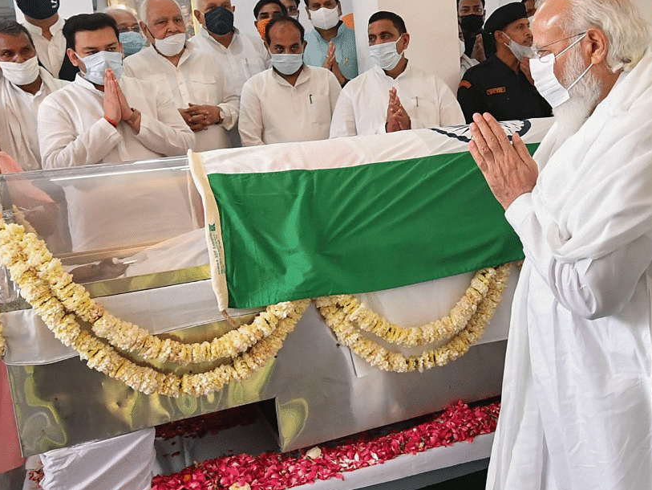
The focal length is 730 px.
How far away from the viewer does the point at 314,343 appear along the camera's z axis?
285 cm

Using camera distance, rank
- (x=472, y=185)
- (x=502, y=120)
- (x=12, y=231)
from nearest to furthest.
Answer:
(x=12, y=231) < (x=472, y=185) < (x=502, y=120)

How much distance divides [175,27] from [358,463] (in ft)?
8.75

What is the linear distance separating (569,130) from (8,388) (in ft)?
8.33

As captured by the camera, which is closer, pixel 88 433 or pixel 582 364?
pixel 582 364

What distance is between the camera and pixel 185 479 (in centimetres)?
285

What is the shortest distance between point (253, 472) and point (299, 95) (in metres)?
2.29

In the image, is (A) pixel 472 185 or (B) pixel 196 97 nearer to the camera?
(A) pixel 472 185

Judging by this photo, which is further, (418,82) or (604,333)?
(418,82)

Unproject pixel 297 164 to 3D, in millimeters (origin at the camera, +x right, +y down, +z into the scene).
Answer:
(-109, -311, 2849)

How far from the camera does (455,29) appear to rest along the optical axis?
468 cm

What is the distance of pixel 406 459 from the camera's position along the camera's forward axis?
2.90m

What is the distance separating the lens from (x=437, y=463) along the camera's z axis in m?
2.93

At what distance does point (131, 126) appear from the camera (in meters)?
3.54

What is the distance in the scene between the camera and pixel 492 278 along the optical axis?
3.05 m

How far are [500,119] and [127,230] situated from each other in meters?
2.39

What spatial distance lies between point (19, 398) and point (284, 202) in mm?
1111

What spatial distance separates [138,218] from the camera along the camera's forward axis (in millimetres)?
2753

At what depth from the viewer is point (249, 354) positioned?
272cm

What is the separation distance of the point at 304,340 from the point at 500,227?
96 cm

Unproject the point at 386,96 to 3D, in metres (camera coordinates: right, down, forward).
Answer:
(0.35, -0.85, 4.19)

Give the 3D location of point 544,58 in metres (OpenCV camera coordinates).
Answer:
(0.60, -0.51, 1.97)

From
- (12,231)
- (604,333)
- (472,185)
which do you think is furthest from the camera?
(472,185)
